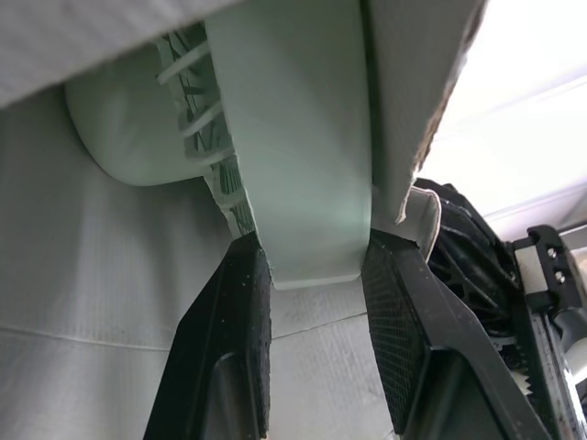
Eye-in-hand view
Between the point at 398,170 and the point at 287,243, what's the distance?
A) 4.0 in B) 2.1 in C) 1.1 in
C)
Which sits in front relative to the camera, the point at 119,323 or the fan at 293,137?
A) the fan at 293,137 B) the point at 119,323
A)
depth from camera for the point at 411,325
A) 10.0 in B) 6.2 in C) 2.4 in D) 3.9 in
C)
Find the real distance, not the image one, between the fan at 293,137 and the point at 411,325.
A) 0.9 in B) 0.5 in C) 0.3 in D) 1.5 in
D)
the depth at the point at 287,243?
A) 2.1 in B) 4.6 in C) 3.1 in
C)
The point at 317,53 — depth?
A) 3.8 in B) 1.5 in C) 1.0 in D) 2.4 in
D)
